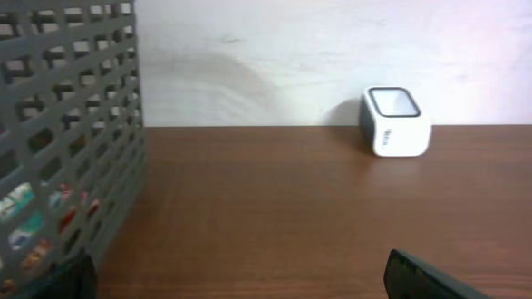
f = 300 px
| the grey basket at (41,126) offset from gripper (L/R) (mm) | 128 left |
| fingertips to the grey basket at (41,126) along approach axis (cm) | 10.6 |
